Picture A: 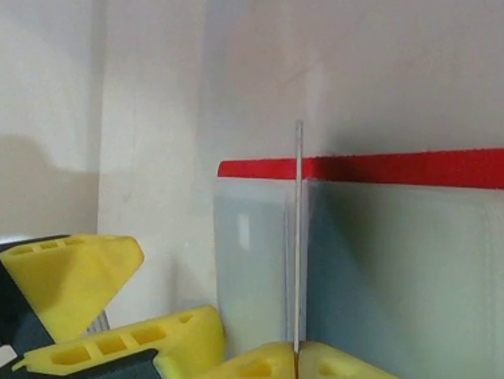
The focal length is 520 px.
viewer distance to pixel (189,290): 10 in
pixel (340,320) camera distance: 5 in
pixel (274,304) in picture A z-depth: 6 in
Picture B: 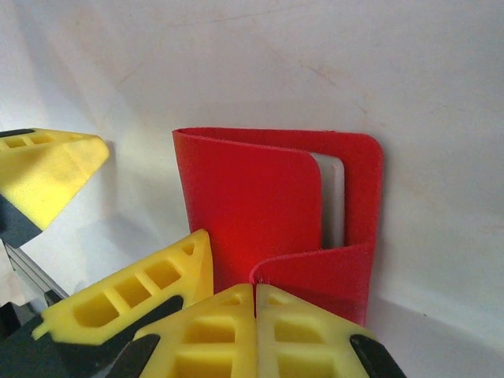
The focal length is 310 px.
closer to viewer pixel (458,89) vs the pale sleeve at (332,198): pixel (458,89)
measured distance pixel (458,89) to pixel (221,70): 3 in
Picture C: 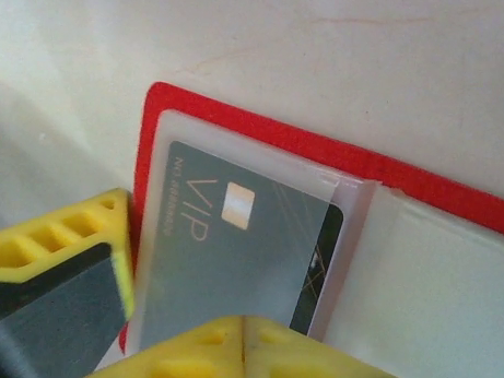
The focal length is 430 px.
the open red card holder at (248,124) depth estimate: 5 in
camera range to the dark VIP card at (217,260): 5 in
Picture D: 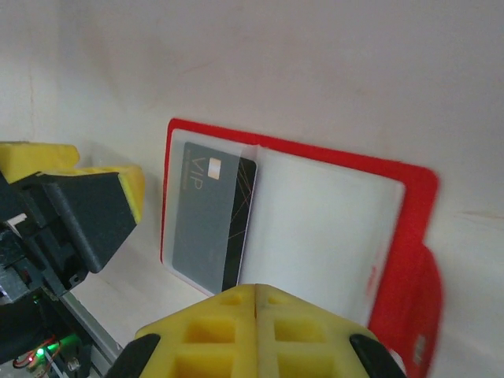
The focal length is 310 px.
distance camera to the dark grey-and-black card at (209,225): 7 in
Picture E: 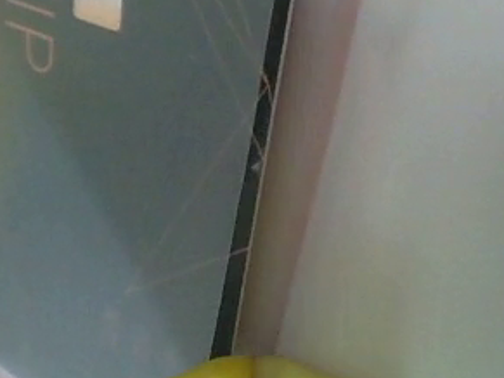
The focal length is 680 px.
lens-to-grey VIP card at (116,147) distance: 4 in
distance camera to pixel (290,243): 4 in
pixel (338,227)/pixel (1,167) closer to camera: pixel (338,227)
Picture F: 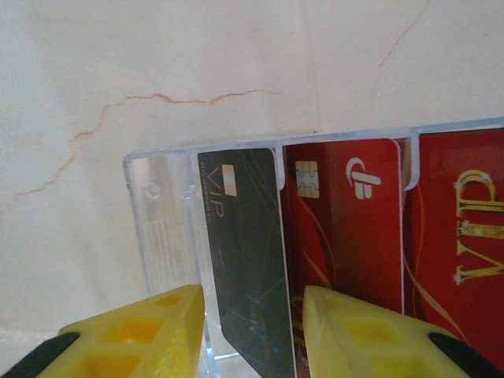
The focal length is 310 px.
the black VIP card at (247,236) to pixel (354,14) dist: 5 in
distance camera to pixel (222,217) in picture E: 4 in
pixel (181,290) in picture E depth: 4 in
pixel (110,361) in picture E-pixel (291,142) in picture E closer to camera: pixel (291,142) in picture E
